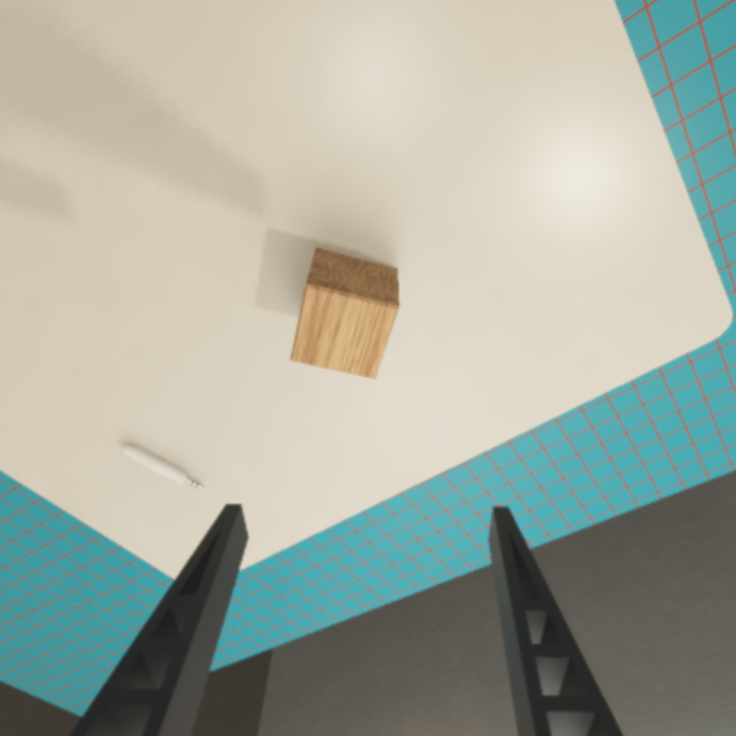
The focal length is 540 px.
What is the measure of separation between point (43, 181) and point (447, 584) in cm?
67.1

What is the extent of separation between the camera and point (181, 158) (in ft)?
0.805

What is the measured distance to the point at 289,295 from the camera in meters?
0.283

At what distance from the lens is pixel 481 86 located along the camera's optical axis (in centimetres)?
22.3

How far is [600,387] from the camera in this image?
1.021 ft

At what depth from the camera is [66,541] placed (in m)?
0.407

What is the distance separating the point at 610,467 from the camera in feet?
1.145

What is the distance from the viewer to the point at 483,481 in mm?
360

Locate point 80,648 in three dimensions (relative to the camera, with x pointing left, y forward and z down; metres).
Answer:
(0.254, 0.493, 0.250)

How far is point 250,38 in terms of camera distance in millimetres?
217

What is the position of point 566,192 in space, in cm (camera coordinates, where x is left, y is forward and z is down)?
(-9.4, 24.7, -8.2)

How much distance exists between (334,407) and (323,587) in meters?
0.188
